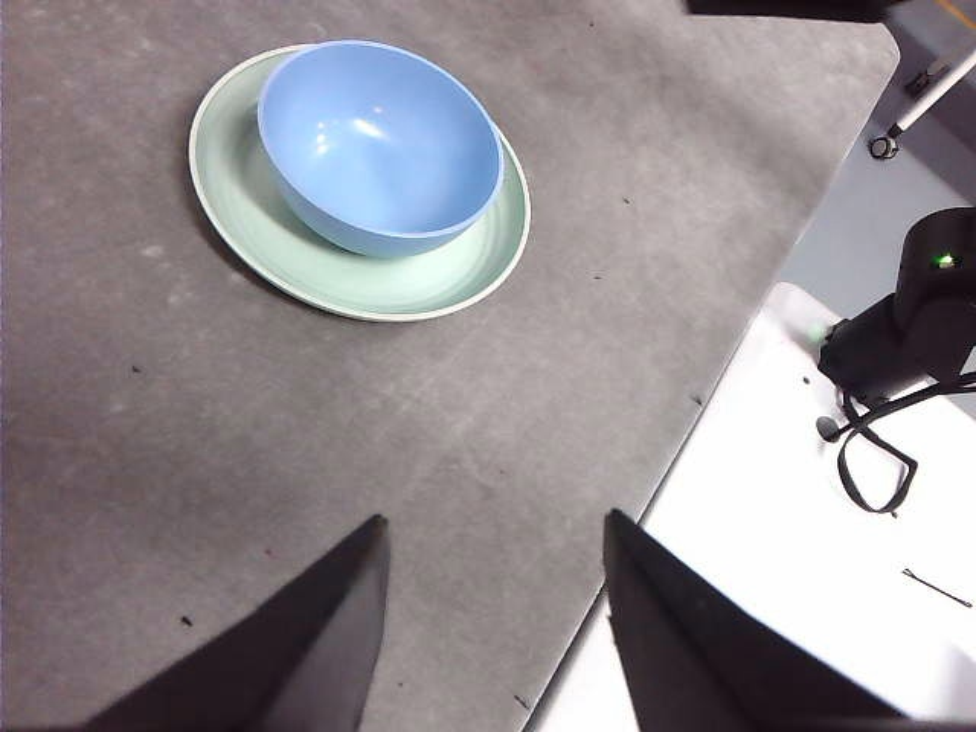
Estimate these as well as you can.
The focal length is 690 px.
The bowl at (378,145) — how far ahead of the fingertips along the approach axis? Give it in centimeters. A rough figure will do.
36 centimeters.

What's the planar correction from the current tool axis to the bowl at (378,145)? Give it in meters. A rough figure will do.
0.08 meters left and 0.05 meters up.

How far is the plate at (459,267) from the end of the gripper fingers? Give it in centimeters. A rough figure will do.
32 centimeters.

